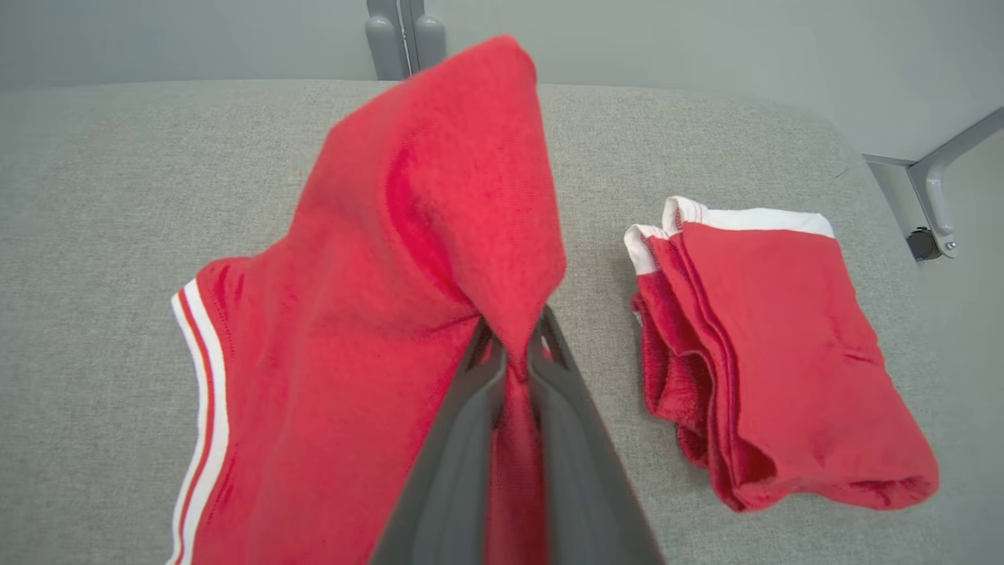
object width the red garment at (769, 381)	4.9 inches.
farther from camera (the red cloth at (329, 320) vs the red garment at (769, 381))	The red garment.
